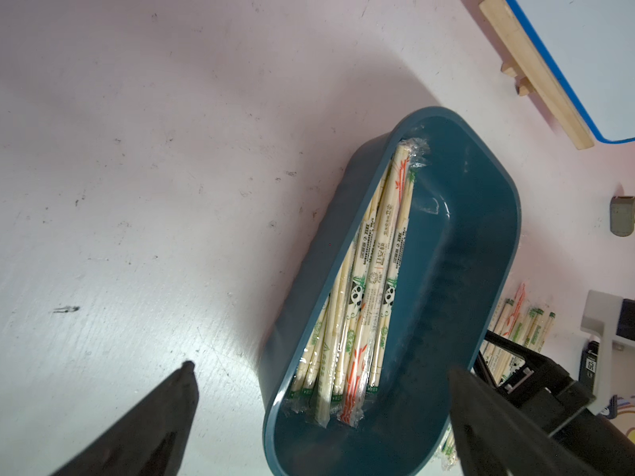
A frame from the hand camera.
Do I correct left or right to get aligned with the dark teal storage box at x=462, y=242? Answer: right
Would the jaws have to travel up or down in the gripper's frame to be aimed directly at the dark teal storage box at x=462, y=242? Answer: down
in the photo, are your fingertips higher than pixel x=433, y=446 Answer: yes
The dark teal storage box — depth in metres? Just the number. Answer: 0.265
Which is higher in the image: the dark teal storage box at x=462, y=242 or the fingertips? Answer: the dark teal storage box at x=462, y=242
